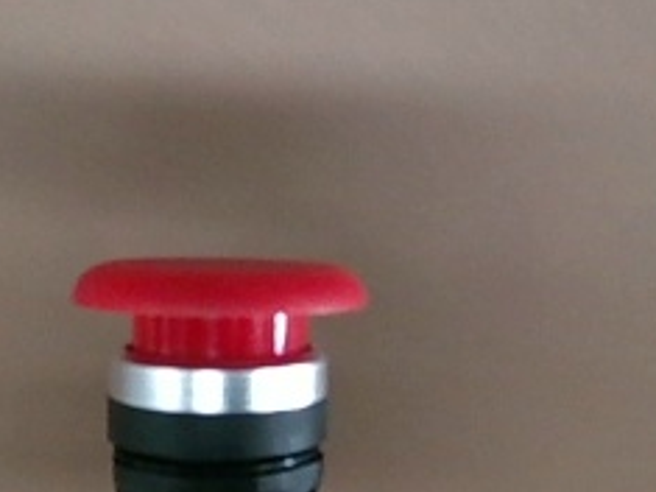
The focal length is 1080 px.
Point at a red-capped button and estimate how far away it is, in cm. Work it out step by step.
Position in the image: (207, 311)
Edges: (220, 261), (220, 364)
Size in pixels = 364 - 261 = 103 px
True size ≈ 1.4 cm
Depth = focal length · true size / size in pixels = 1080 · 1.4 / 103 = 14.7 cm
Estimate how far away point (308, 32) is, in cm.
30.1
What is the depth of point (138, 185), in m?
0.309
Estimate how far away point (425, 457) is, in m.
0.332
